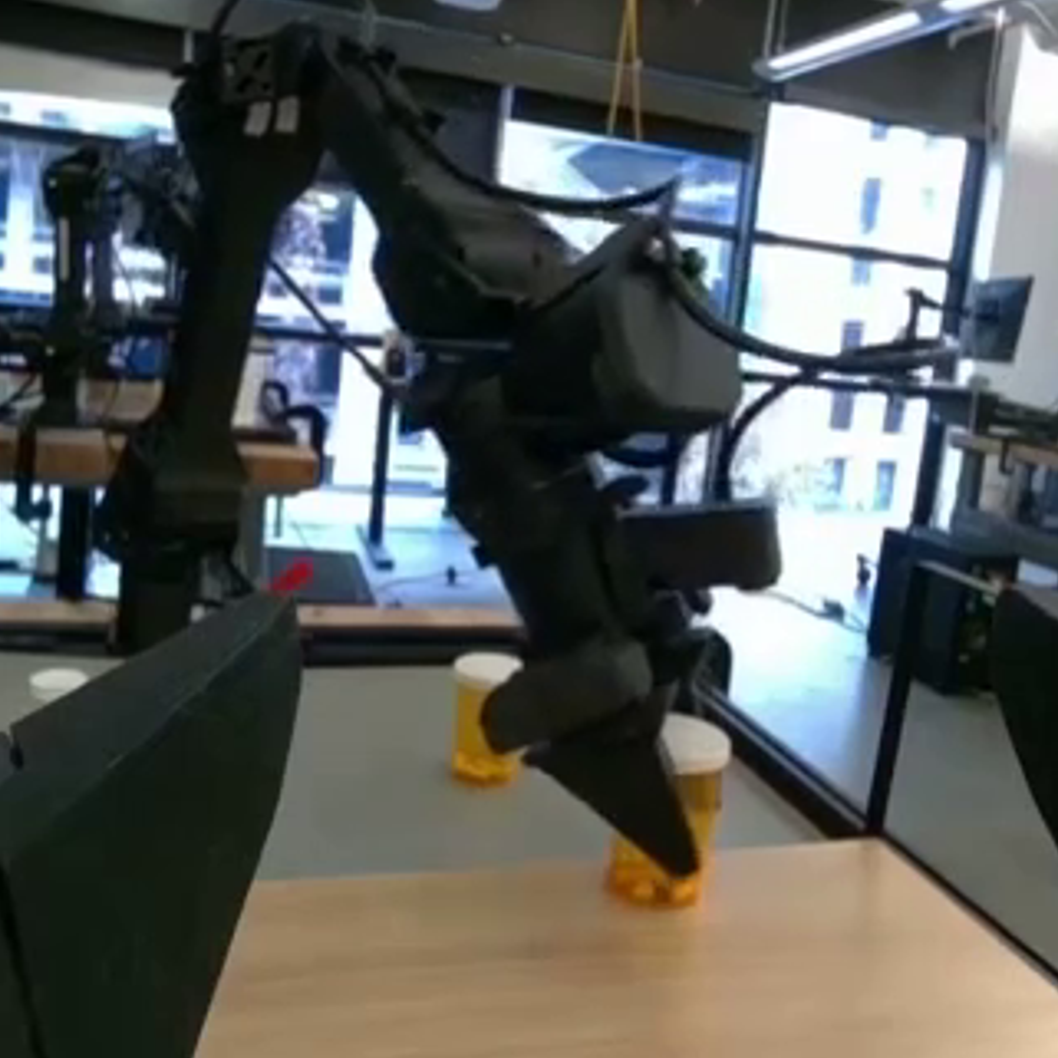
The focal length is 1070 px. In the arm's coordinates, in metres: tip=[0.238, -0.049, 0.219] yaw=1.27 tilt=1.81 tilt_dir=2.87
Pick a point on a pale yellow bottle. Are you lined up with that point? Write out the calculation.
Pale yellow bottle: at (697, 746)
Spot straight below the gripper: below the picture
Error right in the picture ≈ 0.059 m
Error up in the picture ≈ 0.313 m
Picture right, in the arm's axes = (cos(yaw), sin(yaw)) = (cos(1.27), sin(1.27)) = (0.296, 0.955)
Picture up, in the arm's axes = (-sin(yaw), cos(yaw)) = (-0.955, 0.296)
Move = error right × picture right + error up × picture up = 0.059 × (0.296, 0.955) + 0.313 × (-0.955, 0.296) = (-0.281, 0.149) m
Goal = tip + move = (0.238, -0.049) + (-0.281, 0.149) = (-0.043, 0.100) m
Length of the move = √((-0.281)² + 0.149²) = 0.318 m
Lined up (within 0.02 m)? 0.318 ≥ 0.02, so no
